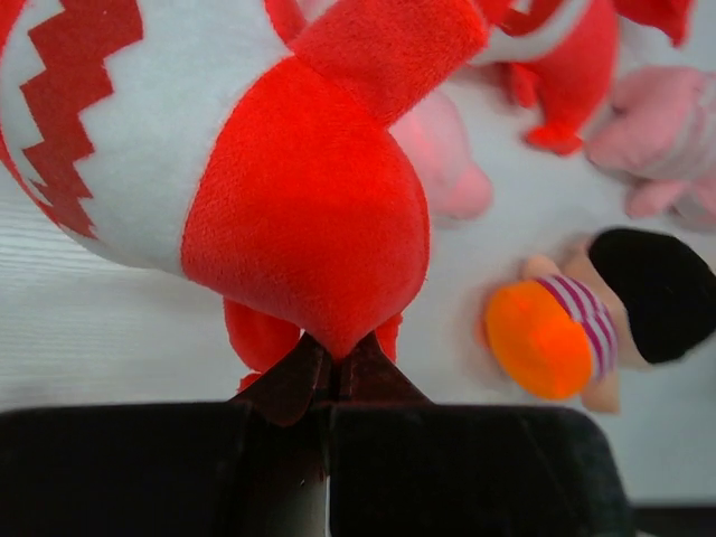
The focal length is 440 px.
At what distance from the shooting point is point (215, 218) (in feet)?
0.339

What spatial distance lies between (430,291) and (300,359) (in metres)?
0.238

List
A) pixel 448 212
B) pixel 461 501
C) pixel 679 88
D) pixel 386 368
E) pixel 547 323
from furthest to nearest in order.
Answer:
pixel 679 88 > pixel 547 323 > pixel 448 212 > pixel 386 368 > pixel 461 501

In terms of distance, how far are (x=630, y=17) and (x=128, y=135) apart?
431 millimetres

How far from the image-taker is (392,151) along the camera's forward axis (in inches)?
4.27

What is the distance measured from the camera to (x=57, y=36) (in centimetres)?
9.6

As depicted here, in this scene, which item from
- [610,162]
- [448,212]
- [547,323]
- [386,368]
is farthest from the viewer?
[610,162]

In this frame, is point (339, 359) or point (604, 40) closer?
point (339, 359)

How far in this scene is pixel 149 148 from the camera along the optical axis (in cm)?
9.9

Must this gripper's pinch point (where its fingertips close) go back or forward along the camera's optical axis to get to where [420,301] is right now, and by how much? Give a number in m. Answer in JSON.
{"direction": "forward", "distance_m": 0.177}

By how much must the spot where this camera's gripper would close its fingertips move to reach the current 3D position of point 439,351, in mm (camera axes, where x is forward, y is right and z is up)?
(183, 65, -42)

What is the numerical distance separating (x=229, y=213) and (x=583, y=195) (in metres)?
0.367

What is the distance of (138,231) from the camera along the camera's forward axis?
10.6 centimetres

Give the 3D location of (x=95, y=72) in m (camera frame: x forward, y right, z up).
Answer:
(0.096, -0.059, 0.045)

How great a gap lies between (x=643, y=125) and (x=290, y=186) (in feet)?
1.163

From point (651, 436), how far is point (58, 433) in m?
0.512

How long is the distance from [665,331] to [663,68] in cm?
21.9

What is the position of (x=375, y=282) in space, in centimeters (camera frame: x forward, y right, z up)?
(10.7, 0.3, -0.2)

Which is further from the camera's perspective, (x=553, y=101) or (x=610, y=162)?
(x=610, y=162)

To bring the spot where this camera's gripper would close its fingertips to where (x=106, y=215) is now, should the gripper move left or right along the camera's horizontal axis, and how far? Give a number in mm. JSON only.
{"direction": "left", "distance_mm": 56}

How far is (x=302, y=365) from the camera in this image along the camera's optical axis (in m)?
0.097

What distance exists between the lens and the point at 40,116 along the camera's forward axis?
9.8 centimetres

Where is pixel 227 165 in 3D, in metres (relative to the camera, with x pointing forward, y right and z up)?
(0.101, -0.031, 0.025)

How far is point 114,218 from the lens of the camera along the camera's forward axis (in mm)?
105

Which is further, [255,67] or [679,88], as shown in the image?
[679,88]

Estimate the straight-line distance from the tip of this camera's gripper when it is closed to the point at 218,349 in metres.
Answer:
0.153

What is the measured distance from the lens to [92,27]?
9.5 centimetres
